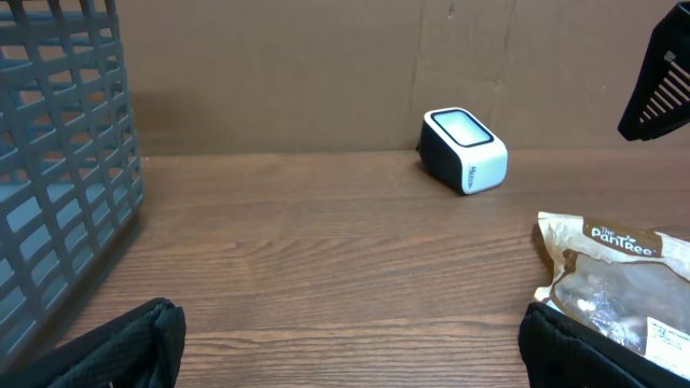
### Estimate how much forward motion is left before the fingertips come level with the brown snack bag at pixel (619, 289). In mm, please. Reply in plain English.
The gripper's remaining advance to be level with the brown snack bag is 152 mm.

### Should the TCP slide left or right to align with the brown snack bag? Reply in plain English.
For alignment with the brown snack bag, the direction of travel is right.

